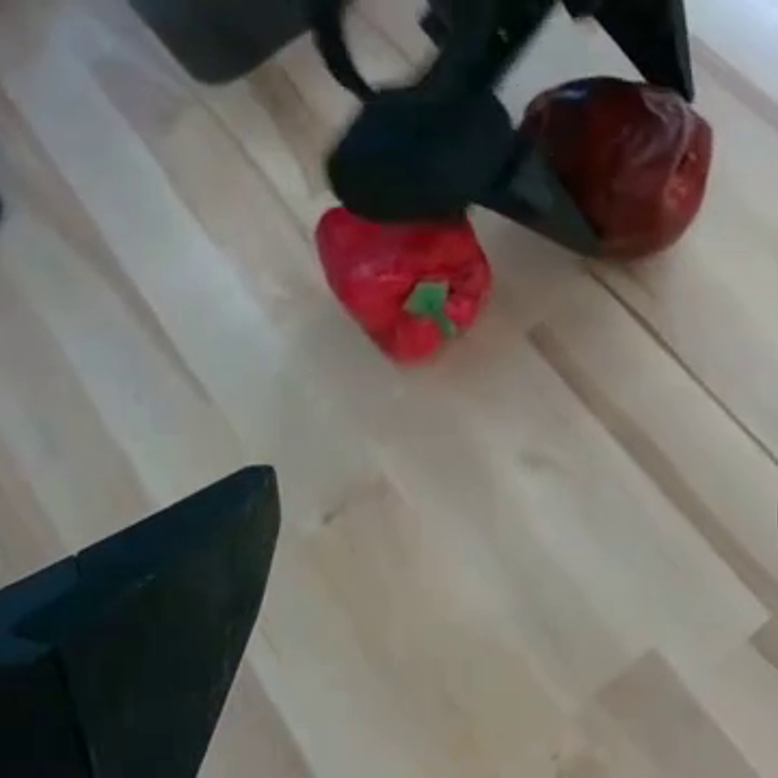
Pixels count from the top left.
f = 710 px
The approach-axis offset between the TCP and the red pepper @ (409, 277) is eighteen centimetres.
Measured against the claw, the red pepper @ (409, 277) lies left.
